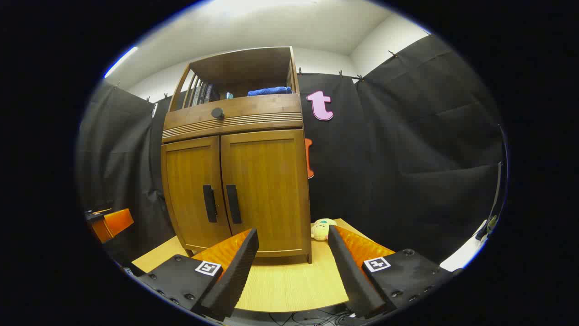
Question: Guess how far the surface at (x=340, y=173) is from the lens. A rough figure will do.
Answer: 1089 mm.

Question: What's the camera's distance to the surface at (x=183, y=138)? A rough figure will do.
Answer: 420 mm.

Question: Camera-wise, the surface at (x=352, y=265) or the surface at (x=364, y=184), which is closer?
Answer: The surface at (x=352, y=265).

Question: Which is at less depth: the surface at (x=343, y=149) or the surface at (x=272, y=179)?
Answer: The surface at (x=272, y=179).

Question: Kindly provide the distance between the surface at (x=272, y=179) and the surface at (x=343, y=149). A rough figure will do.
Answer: 821 mm.

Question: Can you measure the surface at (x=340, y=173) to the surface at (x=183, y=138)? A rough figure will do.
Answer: 1047 mm.

